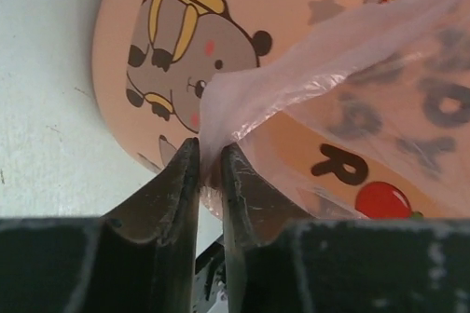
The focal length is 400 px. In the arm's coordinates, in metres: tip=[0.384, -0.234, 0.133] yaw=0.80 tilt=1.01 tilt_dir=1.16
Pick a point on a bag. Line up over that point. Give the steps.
Bag: pixel (443, 83)
Where the gripper would land: (16, 62)
Error right in the image ~ 0.045 m
Error up in the image ~ 0.027 m, ignoring height (the point only appears below the landing spot because of the viewpoint)
Image right, in the arm's axes = (cos(yaw), sin(yaw)) = (cos(0.80), sin(0.80)) = (0.697, 0.717)
Image up, in the arm's axes = (-sin(yaw), cos(yaw)) = (-0.717, 0.697)
Move = error right * image right + error up * image up = 0.045 * (0.697, 0.717) + 0.027 * (-0.717, 0.697) = (0.012, 0.051) m
Goal = tip + move = (0.384, -0.234) + (0.012, 0.051) = (0.396, -0.183) m
Length of the move = sqrt(0.012**2 + 0.051**2) = 0.052 m
Already lined up (within 0.02 m)? 0.052 >= 0.02, so no
